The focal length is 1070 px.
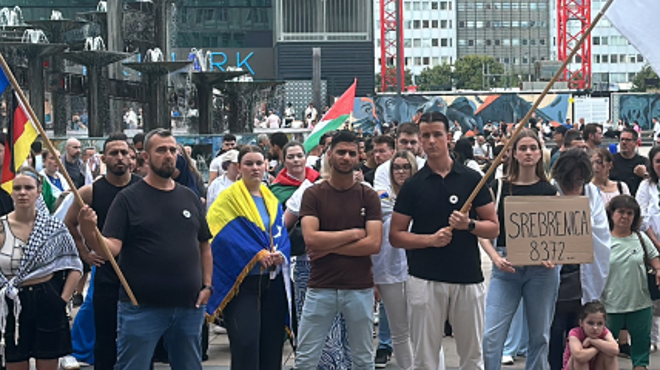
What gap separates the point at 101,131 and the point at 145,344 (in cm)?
2600

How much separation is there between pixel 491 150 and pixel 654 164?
18235 millimetres

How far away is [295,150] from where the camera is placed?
814cm

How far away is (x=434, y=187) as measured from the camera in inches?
262

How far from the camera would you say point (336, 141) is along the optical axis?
6695 mm

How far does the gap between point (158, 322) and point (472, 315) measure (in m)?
1.91

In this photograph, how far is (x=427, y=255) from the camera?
667 centimetres

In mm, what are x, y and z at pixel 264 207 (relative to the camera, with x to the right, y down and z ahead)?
(-434, 148, 7225)

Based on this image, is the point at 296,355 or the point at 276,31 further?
the point at 276,31

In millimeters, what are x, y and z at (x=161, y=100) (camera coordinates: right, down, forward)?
(-4766, -2387, 30737)

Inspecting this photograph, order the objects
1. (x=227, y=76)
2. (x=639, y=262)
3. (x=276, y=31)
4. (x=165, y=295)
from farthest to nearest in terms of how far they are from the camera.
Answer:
(x=276, y=31), (x=227, y=76), (x=639, y=262), (x=165, y=295)

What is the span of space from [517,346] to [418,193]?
3106 millimetres

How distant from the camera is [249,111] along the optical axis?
33657 mm

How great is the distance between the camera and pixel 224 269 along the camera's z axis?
7.12 m

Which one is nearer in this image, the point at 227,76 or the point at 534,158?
the point at 534,158

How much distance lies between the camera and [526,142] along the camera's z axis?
7.30 meters

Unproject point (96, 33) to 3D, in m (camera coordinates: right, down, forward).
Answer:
(-10.36, -6.77, 48.34)

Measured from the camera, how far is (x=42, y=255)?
6.76m

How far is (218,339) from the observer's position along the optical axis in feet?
34.4

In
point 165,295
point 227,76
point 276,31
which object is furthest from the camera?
point 276,31

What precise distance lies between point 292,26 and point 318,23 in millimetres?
1629

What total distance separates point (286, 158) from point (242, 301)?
1483 millimetres
